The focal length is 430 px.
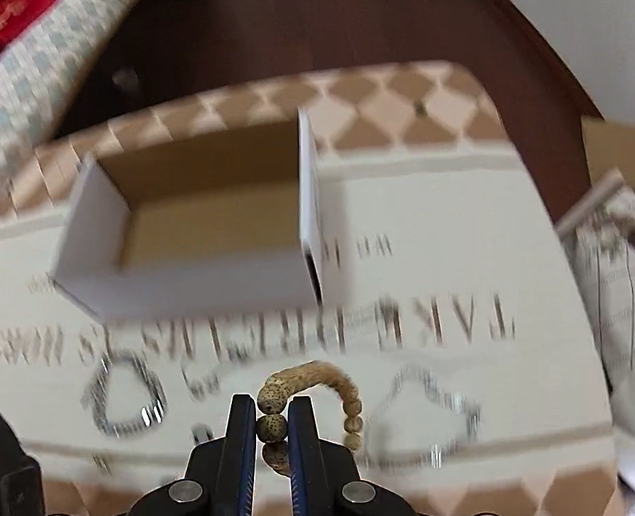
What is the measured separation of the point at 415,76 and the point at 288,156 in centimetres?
19.0

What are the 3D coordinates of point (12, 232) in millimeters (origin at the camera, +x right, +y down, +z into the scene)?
(-331, -37, 381)

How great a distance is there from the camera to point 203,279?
0.827 feet

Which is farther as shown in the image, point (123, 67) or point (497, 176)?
point (123, 67)

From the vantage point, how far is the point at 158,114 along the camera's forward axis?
0.435 m

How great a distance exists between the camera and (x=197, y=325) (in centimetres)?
29.2

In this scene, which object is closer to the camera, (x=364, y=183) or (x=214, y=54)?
(x=364, y=183)

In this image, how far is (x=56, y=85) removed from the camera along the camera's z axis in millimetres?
619

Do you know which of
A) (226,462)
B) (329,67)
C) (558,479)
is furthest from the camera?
(329,67)

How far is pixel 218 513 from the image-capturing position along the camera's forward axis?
0.067m

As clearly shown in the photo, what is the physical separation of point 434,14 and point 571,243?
1.126 metres

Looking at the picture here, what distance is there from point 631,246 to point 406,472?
58.6cm

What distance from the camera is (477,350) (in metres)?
0.258

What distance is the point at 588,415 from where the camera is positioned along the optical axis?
223mm

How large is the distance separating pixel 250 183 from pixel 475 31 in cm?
129.6

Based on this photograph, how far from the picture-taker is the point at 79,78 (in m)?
0.692

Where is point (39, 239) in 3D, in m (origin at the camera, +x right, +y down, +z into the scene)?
(-0.279, -0.025, 0.366)
